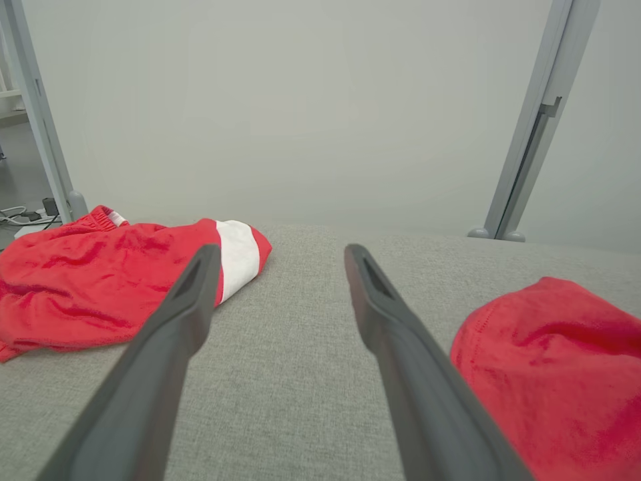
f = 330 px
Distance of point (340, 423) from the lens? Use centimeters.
I'd estimate 19.2 cm.

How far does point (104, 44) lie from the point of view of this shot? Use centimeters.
59.2 cm from the camera.

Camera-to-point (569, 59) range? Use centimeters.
It's 54.0 cm away.

